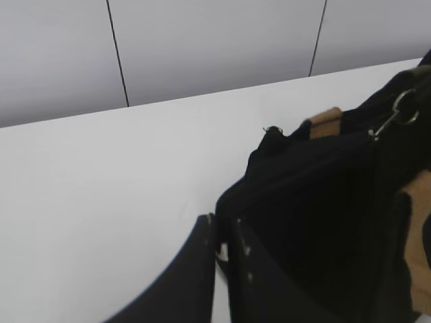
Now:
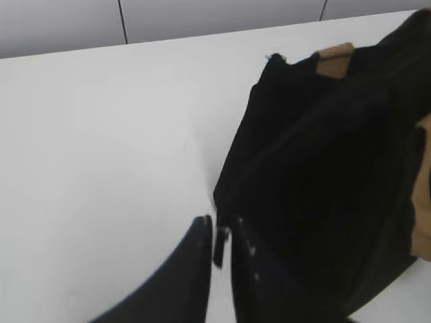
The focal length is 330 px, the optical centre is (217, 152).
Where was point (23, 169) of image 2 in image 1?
[27, 237]
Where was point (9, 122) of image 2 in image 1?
[15, 190]
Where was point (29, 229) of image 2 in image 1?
[31, 299]
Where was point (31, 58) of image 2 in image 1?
[38, 128]
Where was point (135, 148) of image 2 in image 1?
[136, 210]
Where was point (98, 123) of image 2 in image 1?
[100, 187]
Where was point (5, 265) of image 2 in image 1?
out of view
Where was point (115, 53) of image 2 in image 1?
[117, 119]
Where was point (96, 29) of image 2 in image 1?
[100, 98]
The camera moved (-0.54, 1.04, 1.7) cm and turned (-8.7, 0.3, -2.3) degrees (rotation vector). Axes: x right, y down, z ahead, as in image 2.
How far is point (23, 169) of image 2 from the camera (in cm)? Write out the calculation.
Match in image 1: (27, 237)
Lens distortion: small
Without the rotation = (27, 237) rotated by (8.7, -0.3, 2.3) degrees = (27, 178)
Disparity in y = 178 - 169 = 9 px, too small to triangulate
Depth by eye: about 37.3 cm
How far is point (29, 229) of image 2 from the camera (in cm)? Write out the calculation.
Match in image 1: (31, 299)
Lens distortion: small
Without the rotation = (31, 299) rotated by (8.7, -0.3, 2.3) degrees = (34, 236)
Disparity in y = 236 - 229 = 7 px, too small to triangulate
Depth by eye: about 32.5 cm
